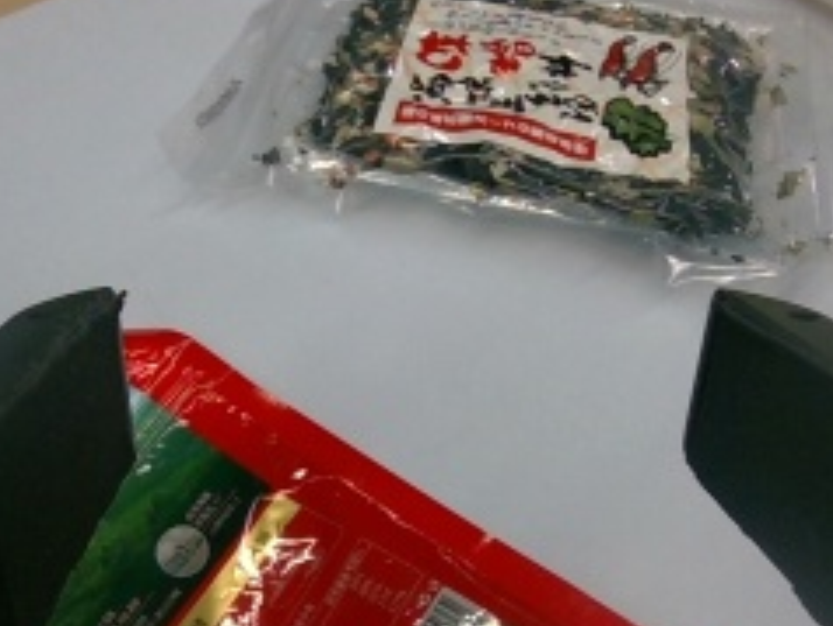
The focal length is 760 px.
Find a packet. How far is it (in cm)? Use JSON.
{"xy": [481, 82], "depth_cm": 30.5}
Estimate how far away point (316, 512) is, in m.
0.211
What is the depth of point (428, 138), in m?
0.286
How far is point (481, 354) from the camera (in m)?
0.252
